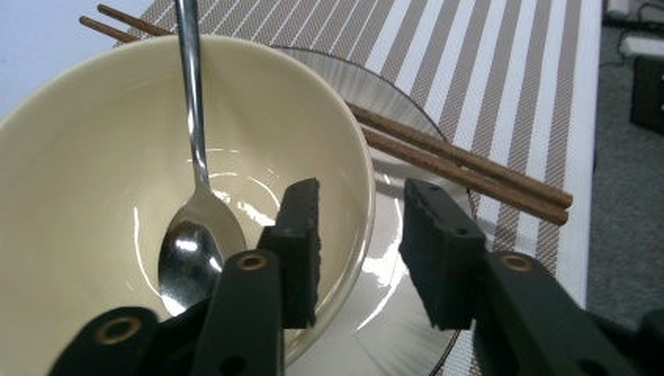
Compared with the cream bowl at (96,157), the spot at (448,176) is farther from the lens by 0.02 m.
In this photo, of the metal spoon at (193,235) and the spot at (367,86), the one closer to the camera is the metal spoon at (193,235).
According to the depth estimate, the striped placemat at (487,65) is 0.23 m from the camera.
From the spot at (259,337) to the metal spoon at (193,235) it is 0.09 m.
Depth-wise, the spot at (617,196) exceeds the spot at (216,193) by 0.78 m.
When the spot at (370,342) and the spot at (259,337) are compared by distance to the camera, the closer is the spot at (259,337).
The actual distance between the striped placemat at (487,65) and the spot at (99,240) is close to 0.24 m.
